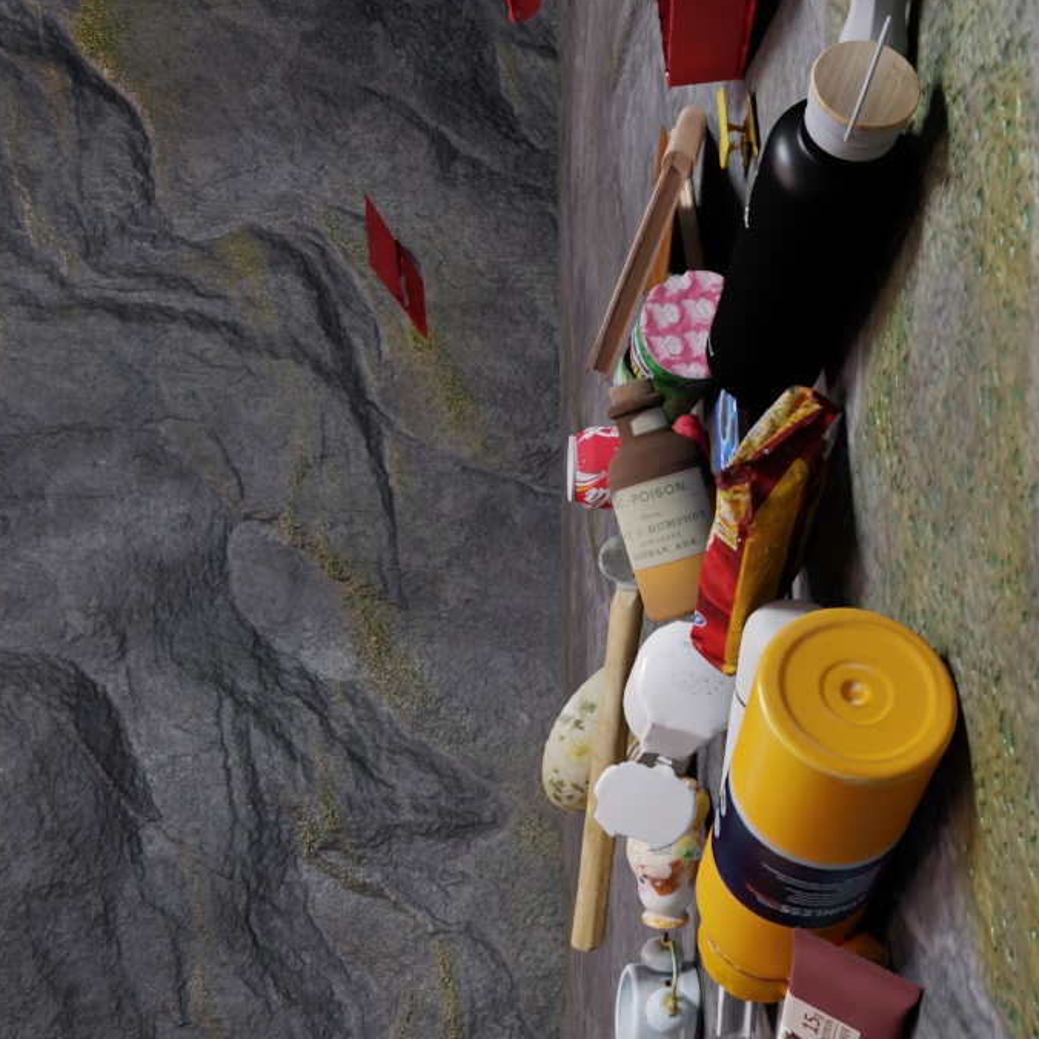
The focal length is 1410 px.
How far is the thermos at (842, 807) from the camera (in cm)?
59.7
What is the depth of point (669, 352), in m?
0.97
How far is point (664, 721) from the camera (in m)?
0.90
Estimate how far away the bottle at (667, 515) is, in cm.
92.6
